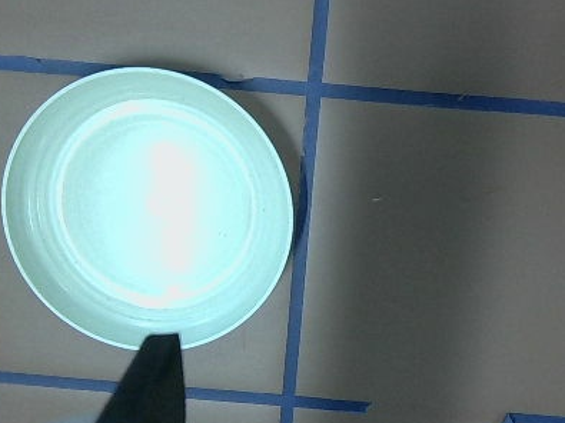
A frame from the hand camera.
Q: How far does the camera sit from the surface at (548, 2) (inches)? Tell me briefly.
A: I'd estimate 16.6 inches.
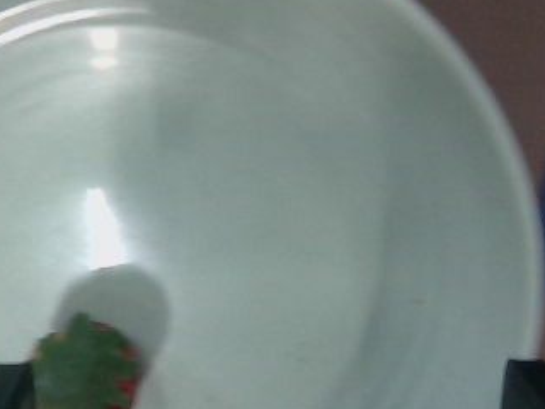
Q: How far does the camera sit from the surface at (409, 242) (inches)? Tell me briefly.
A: I'd estimate 7.8 inches.
